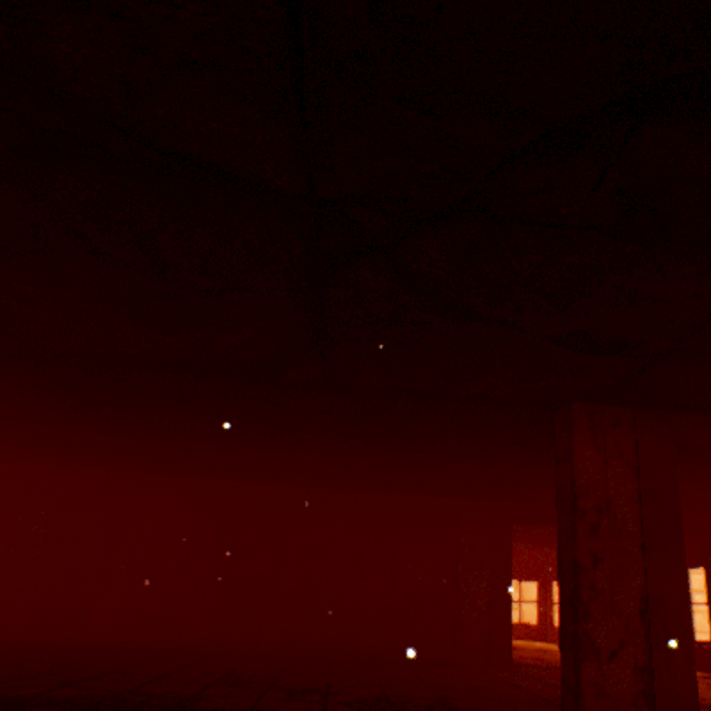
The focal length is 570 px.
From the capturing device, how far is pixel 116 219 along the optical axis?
329 cm

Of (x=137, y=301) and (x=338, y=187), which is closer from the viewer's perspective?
(x=338, y=187)

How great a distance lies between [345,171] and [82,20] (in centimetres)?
104

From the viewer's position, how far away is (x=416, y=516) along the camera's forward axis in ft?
30.7

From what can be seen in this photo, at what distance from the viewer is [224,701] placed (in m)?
4.34

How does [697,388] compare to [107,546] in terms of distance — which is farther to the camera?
[107,546]

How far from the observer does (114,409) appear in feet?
20.9

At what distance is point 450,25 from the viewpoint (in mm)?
1833

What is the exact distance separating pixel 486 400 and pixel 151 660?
17.0ft

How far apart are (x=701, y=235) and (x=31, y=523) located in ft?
32.6

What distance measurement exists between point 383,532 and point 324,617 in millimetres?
1641

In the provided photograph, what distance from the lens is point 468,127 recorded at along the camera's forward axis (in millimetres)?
2239

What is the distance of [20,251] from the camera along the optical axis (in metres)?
3.69

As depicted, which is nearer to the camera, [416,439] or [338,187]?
[338,187]

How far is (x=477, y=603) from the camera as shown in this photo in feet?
28.9

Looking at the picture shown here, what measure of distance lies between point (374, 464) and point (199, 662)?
331cm

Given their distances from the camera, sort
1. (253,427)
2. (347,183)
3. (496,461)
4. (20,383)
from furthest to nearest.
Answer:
(496,461) > (253,427) > (20,383) > (347,183)

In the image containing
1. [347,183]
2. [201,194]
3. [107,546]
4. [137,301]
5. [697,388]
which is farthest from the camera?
[107,546]

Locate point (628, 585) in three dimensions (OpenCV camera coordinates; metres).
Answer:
(2.23, 1.88, 4.31)

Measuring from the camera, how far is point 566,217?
2.83 metres

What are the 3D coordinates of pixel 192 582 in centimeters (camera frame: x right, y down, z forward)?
(-257, 362, 886)

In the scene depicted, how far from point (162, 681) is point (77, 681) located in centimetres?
71

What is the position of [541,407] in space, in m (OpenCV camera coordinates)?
(1.74, 0.50, 5.17)
